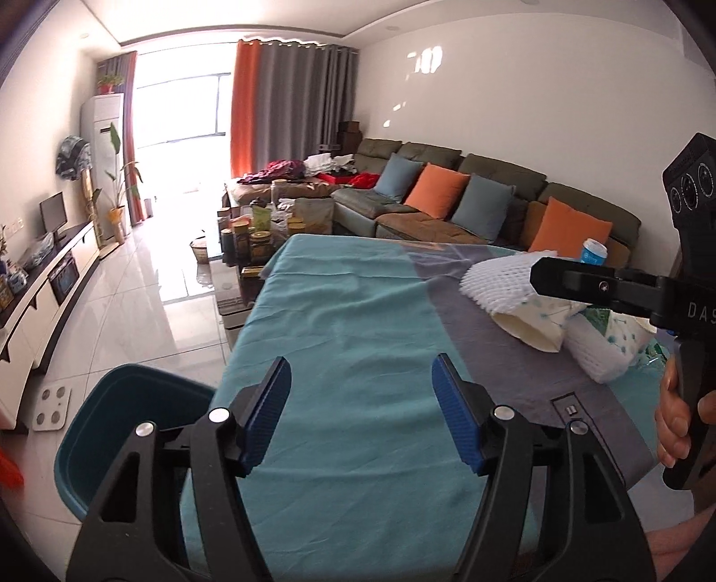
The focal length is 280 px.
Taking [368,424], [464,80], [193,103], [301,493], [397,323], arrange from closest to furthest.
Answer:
[301,493], [368,424], [397,323], [464,80], [193,103]

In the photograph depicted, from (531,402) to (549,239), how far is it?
1.48m

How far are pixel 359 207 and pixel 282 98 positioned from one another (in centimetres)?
227.0

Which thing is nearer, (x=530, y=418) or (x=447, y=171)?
(x=530, y=418)

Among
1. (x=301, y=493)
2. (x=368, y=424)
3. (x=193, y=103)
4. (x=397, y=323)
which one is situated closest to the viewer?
(x=301, y=493)

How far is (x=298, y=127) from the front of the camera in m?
3.22

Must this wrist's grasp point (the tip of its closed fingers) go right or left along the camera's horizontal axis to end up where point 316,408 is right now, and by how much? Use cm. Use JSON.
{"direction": "left", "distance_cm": 3.1}

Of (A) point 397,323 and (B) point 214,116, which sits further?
(B) point 214,116

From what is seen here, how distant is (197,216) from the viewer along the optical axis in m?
2.78

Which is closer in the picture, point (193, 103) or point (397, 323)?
point (397, 323)

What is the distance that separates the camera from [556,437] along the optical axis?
6.2 cm

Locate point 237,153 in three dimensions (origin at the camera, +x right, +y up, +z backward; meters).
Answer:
(-1.596, 1.755, -3.002)

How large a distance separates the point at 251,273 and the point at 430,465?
97.0cm

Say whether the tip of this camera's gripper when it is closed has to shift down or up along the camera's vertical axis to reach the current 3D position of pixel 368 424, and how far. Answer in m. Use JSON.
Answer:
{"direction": "down", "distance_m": 0.056}

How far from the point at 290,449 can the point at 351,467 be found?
4.0 centimetres

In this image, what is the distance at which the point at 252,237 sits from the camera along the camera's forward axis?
104.9 centimetres

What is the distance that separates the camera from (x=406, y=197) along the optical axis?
2.24 metres

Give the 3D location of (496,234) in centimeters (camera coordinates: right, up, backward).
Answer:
(85.2, 34.8, -158.1)

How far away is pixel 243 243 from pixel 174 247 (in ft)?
5.31

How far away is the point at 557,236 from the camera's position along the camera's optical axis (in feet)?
4.07

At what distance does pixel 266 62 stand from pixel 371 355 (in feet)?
12.80

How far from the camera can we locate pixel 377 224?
1.92 meters

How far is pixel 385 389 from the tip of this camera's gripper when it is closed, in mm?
81

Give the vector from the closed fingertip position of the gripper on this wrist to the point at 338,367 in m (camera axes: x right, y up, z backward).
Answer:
(-0.018, -0.027, -0.083)

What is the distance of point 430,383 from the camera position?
0.681ft

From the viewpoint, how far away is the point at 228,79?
263.9 centimetres

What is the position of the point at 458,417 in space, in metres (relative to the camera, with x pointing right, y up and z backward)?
(0.032, -0.042, -0.080)
